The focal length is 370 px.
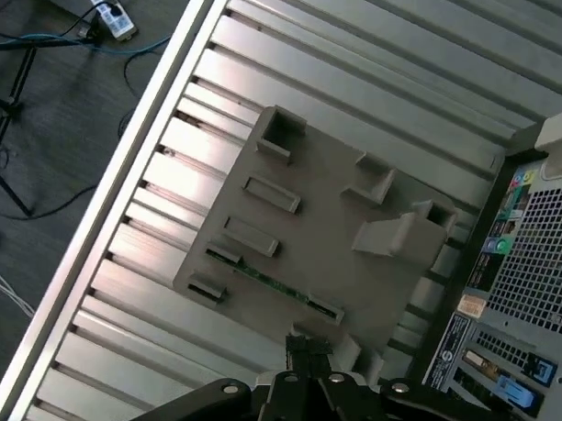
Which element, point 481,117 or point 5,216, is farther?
point 5,216

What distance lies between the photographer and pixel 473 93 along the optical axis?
380 millimetres

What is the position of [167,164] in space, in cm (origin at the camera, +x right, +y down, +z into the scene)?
(-11.4, -4.6, 36.9)

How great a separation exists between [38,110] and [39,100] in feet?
0.11

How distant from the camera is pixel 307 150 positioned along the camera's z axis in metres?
0.36

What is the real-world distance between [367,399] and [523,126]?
390 millimetres

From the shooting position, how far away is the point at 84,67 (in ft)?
3.96

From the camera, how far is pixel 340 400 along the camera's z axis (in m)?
0.10

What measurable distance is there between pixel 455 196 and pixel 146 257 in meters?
0.32

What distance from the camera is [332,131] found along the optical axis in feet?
1.23

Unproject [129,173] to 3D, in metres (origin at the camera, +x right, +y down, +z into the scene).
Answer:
(-0.153, -0.037, 0.368)

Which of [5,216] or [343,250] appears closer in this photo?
[343,250]

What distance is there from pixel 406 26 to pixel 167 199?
308 mm

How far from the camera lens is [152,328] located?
362 millimetres

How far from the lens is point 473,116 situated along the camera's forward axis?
1.240 feet

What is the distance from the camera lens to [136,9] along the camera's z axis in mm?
1231

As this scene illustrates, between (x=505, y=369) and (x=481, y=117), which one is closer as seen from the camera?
(x=505, y=369)
